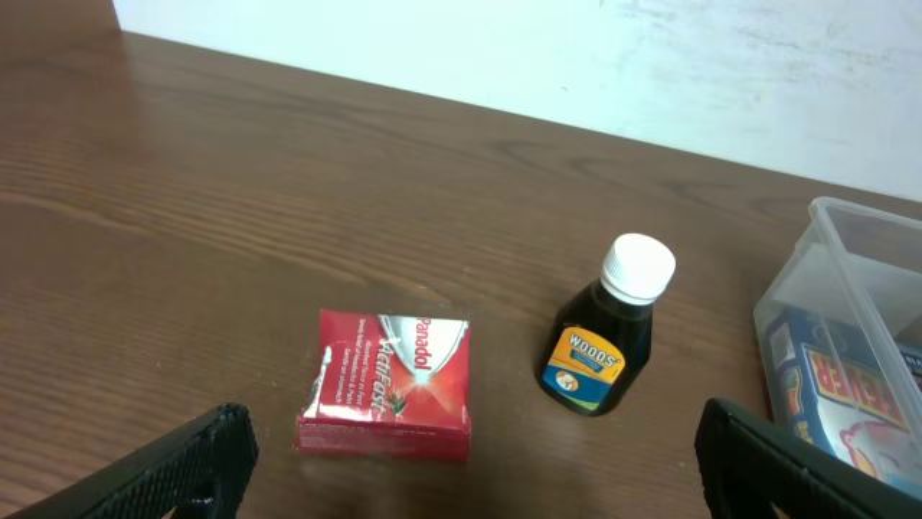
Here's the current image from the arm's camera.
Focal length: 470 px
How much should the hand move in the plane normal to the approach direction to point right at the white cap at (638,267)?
right 8.0 cm, down 2.5 cm
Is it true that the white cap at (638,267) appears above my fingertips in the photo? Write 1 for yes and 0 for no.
1
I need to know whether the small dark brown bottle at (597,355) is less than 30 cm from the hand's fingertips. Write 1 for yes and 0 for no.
1
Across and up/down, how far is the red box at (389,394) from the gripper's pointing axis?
left 3.7 cm, down 9.0 cm
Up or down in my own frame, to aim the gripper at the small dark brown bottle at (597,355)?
down
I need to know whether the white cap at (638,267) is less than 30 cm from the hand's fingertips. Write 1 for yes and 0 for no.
1
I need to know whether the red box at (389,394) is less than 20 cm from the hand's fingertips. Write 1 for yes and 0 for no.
1
